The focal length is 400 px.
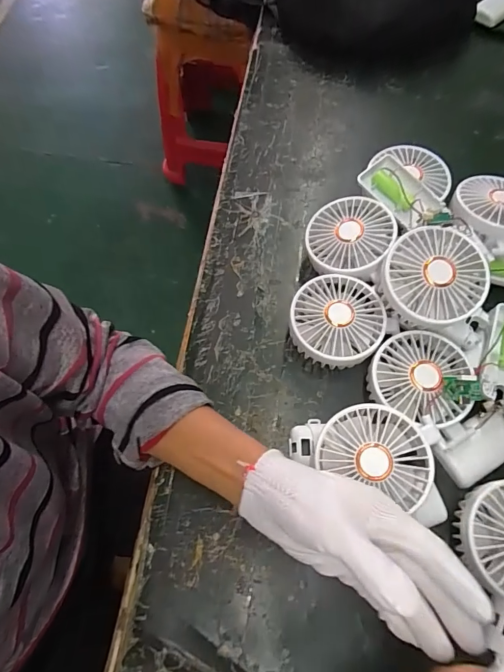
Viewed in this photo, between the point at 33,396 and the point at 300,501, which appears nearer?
the point at 300,501

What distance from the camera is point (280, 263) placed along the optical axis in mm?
443

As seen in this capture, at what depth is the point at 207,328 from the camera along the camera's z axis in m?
0.41

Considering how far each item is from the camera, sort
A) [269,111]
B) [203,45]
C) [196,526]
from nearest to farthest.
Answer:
[196,526] → [269,111] → [203,45]

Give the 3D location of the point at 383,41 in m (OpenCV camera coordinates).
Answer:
(0.175, -0.390, 0.542)

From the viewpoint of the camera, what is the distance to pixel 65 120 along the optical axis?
1726 mm

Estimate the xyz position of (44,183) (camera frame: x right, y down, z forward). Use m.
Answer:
(-0.812, -0.595, 1.600)

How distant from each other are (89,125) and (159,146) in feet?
1.28

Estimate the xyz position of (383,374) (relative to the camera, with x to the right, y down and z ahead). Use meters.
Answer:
(0.115, 0.034, 0.348)

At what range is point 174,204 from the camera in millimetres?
1499

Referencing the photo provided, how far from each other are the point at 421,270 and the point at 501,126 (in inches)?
13.31

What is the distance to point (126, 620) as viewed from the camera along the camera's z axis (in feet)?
1.02

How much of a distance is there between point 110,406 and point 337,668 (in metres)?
0.27

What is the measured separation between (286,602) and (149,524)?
0.421ft

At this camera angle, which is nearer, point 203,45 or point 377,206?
point 377,206

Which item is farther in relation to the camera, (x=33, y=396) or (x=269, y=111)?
(x=269, y=111)

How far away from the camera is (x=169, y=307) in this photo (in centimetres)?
124.2

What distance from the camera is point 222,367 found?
394 millimetres

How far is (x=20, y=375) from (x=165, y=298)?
1008 mm

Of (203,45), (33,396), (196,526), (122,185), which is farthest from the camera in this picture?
(122,185)

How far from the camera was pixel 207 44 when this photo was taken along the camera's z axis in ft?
3.50

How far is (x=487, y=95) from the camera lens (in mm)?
552

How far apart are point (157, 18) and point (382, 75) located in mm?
776
